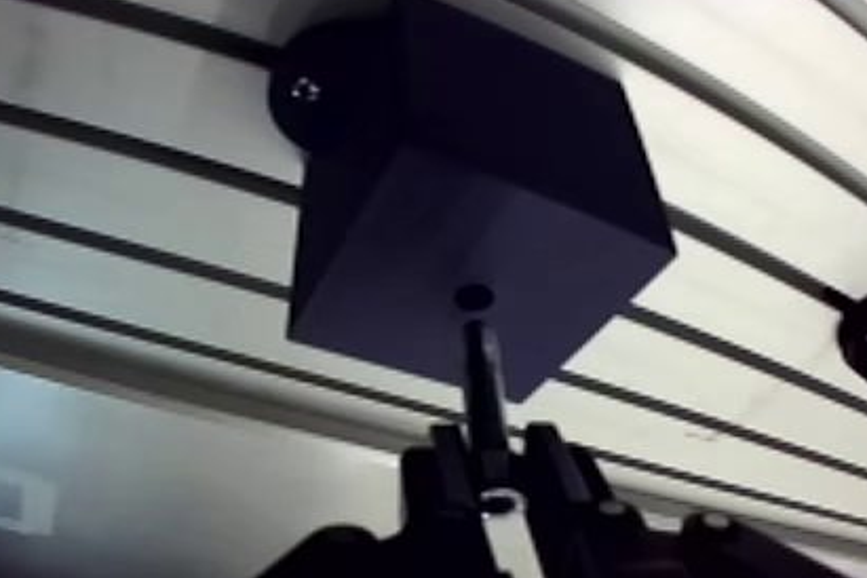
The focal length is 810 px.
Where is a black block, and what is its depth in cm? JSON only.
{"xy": [473, 180], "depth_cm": 16.8}
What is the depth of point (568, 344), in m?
0.213
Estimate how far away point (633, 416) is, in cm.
37.2
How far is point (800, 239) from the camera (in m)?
0.267
